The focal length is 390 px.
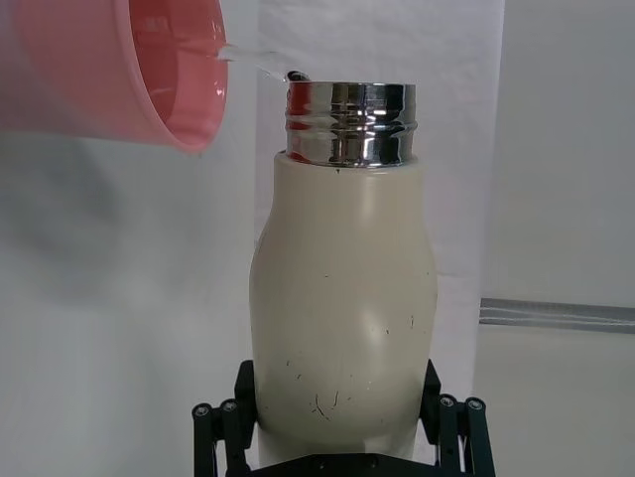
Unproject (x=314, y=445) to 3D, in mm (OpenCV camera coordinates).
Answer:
(-3, 73, 141)

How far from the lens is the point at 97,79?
0.331ft

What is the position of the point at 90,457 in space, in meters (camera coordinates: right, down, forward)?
(-0.121, 0.111, 0.202)

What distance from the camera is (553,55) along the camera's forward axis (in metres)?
0.657

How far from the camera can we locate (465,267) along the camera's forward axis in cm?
52.0

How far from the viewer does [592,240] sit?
0.701 metres

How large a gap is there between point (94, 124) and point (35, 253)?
81 millimetres

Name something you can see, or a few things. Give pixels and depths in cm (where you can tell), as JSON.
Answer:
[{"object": "pink cup", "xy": [140, 70]}, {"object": "stream", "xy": [253, 62], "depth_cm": 44.4}]

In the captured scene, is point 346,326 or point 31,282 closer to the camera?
point 346,326

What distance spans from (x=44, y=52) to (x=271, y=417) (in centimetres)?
13.5

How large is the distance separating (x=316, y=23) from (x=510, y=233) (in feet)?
1.606

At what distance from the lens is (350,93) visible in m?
0.108

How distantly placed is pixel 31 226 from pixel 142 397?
5.31 inches

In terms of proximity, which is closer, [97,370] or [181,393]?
[97,370]

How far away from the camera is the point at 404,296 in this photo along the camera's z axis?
0.127 m

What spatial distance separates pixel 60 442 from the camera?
0.182 m

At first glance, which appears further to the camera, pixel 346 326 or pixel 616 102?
pixel 616 102

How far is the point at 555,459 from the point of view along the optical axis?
2.555ft
